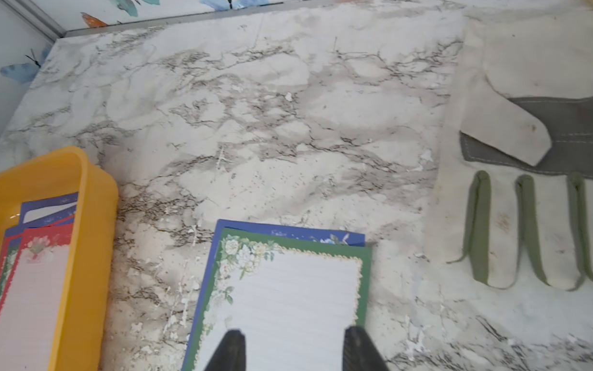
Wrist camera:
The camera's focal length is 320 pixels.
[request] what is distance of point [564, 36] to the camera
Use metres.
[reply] 0.320 metres
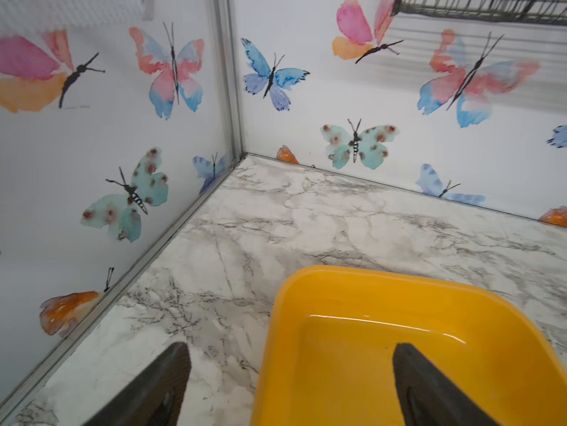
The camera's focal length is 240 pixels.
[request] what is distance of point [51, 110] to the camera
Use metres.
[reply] 0.264 metres
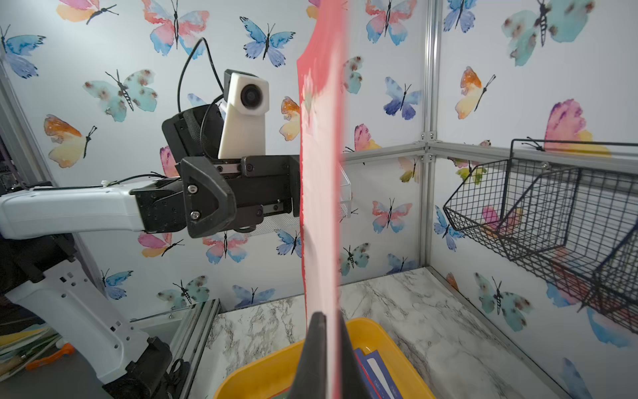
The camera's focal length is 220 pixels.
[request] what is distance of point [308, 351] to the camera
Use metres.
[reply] 0.071 metres
